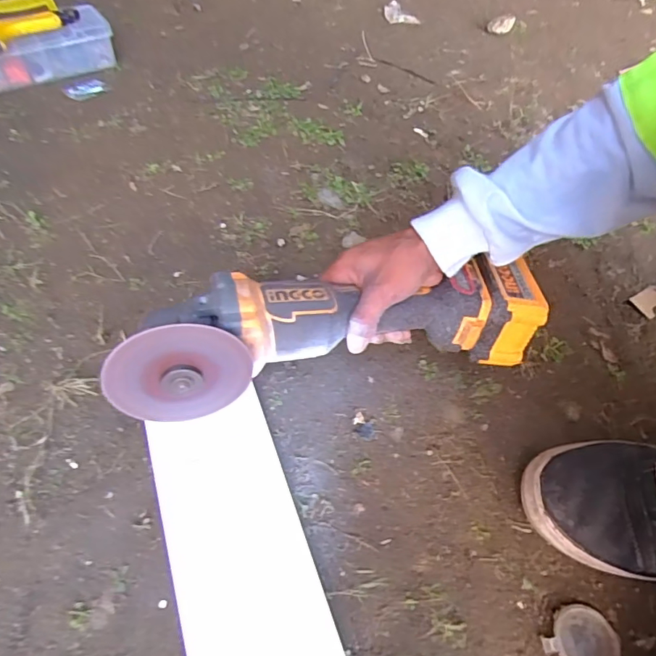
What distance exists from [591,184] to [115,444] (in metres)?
0.446

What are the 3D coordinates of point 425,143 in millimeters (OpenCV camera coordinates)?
(150, -285, 736)

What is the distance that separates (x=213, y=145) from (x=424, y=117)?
34.1cm

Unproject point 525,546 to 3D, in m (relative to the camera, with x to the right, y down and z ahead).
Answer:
(0.164, 0.182, 0.396)

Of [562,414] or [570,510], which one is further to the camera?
[562,414]

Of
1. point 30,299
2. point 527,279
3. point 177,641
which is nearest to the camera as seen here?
point 177,641

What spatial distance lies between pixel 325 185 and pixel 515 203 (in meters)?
0.324

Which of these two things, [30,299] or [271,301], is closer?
[271,301]

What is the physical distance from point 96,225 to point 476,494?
1.718ft

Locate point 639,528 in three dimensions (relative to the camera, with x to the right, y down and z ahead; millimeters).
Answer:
(237, 153, 363)

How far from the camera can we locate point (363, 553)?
383mm

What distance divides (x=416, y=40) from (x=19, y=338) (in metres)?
0.904

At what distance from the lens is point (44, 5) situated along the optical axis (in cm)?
75.7

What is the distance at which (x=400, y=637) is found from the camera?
0.351 metres

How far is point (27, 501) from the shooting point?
1.273 feet

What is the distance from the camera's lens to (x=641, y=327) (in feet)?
1.783

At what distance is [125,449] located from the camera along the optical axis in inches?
16.51

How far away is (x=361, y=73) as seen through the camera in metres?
0.855

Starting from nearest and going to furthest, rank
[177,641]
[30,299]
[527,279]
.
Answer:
[177,641] < [527,279] < [30,299]

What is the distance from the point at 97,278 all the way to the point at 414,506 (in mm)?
412

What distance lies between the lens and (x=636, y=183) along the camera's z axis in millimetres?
361

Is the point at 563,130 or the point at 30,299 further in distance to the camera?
the point at 30,299

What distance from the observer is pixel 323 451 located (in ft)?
1.416
